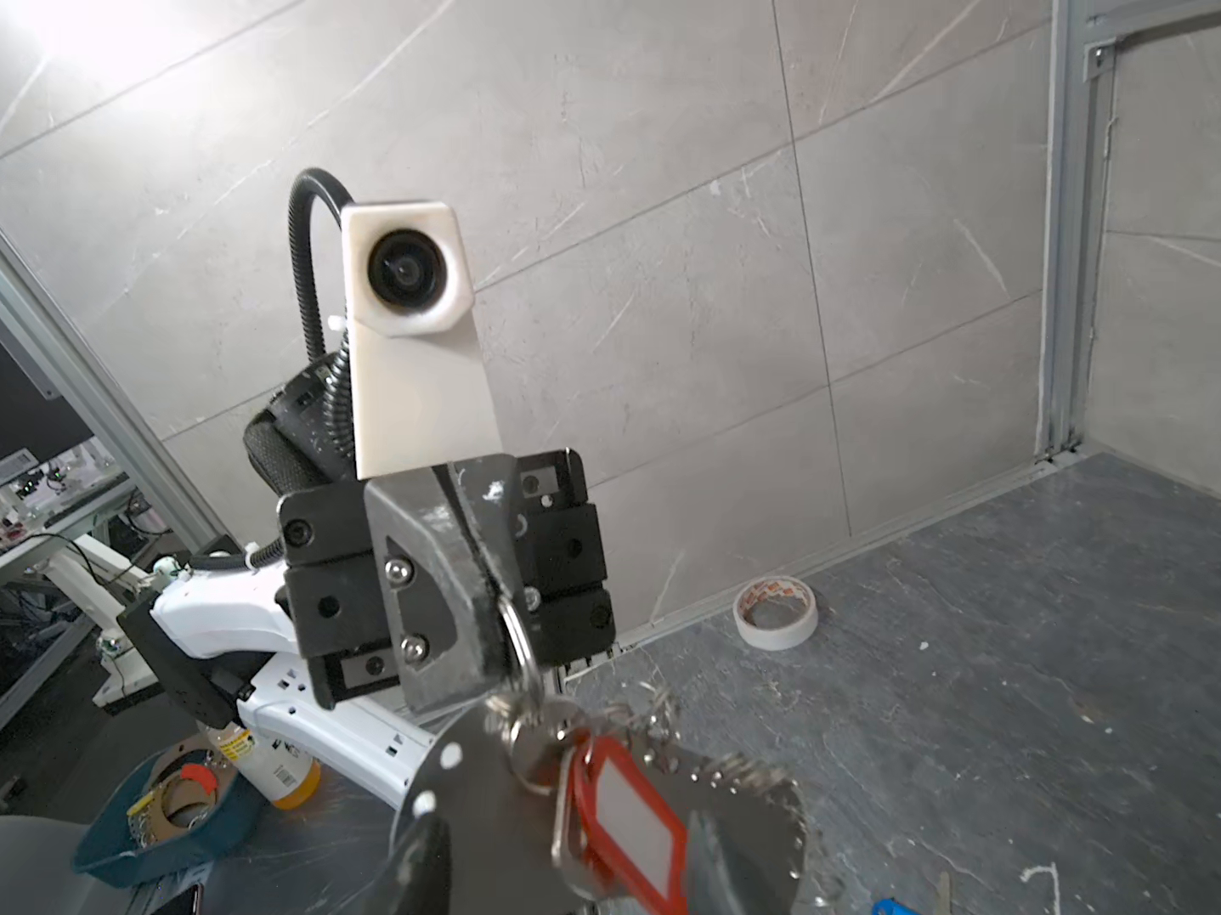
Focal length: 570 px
Question: Looking at this photo, which side of the tape roll holds the small silver key at column 535, row 750, right or left?
Answer: Left

Question: With equal real widths, which would appear narrower in the image: the flat grey tag at column 478, row 812 or the tape roll?
Answer: The tape roll

Question: Which would survive longer if the image were gradually cropped from the right: the tape roll or the small silver key at column 535, row 750?
Answer: The small silver key

